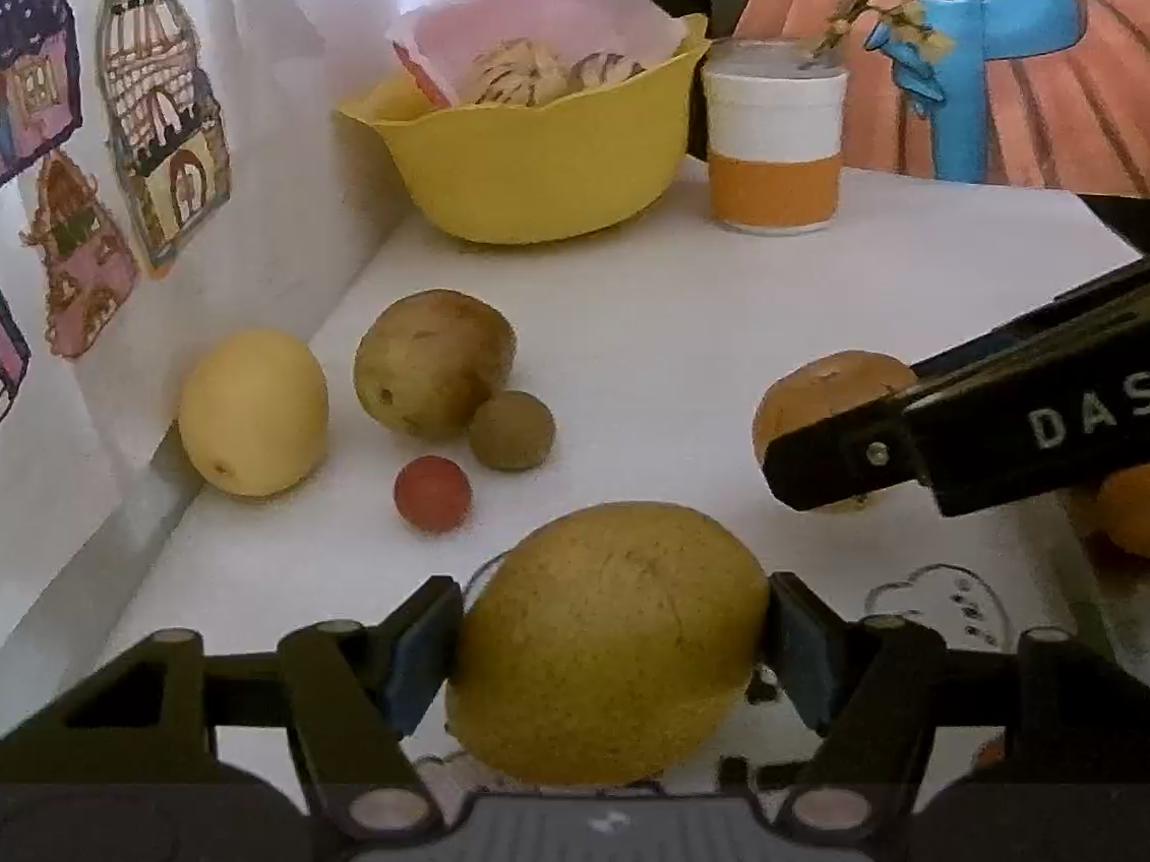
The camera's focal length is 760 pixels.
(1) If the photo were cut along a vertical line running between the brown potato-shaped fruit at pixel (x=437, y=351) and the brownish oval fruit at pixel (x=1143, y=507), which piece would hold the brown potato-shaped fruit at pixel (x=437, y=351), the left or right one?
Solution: left
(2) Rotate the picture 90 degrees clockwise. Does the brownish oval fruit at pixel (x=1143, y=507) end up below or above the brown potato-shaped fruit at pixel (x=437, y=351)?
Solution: below
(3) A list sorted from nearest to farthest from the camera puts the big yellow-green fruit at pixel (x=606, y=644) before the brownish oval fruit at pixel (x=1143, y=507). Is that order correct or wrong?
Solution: correct
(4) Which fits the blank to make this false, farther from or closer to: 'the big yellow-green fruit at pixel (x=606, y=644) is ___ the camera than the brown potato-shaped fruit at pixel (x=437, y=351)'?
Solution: farther from
